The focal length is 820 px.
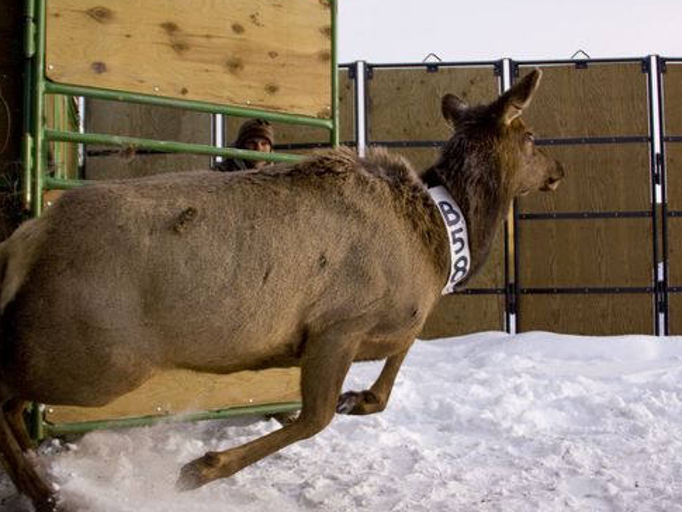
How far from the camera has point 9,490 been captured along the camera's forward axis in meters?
4.47

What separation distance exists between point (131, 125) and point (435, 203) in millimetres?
7480

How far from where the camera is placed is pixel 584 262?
11.2 metres

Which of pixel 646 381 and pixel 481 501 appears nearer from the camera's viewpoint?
pixel 481 501

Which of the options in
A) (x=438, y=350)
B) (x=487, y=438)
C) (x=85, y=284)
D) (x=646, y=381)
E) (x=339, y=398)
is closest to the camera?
(x=85, y=284)

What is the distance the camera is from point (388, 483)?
4.77 meters

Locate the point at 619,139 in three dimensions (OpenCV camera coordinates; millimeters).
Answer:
(3782, -1577, 11191)

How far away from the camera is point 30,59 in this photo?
479 cm

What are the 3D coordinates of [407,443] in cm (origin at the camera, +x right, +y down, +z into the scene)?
(46, 131, 571)

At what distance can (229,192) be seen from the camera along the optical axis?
382 cm

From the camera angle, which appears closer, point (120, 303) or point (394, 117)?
point (120, 303)

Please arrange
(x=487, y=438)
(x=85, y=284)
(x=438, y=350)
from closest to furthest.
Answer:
(x=85, y=284)
(x=487, y=438)
(x=438, y=350)

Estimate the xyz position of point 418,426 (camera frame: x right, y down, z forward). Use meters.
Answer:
(0.59, 1.31, 6.29)

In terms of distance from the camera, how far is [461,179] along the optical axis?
470 centimetres

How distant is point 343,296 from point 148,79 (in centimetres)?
229

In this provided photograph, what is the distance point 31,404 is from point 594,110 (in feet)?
28.8

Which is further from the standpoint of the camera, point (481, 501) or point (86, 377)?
point (481, 501)

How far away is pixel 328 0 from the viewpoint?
6194 mm

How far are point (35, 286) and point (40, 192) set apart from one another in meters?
1.46

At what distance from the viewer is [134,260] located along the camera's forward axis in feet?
11.5

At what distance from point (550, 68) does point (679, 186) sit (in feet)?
7.76

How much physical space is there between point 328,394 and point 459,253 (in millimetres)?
1118

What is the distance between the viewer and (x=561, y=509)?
412 cm
